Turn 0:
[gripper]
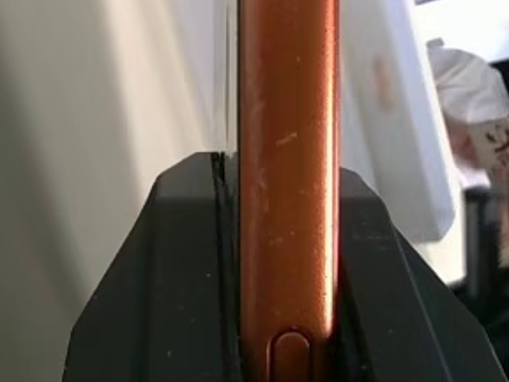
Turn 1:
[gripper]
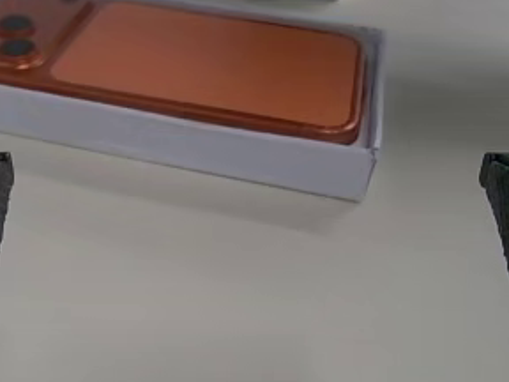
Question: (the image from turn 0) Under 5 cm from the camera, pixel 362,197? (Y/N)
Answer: N

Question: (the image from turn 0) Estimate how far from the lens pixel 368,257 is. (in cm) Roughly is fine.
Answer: Around 7 cm.

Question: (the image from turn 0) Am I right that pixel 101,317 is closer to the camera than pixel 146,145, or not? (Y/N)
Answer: Y

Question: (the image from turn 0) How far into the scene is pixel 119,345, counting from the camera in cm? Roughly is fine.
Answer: Pixel 119,345 sits about 6 cm away.

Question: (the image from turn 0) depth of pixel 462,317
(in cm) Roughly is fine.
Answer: Estimated at 7 cm.

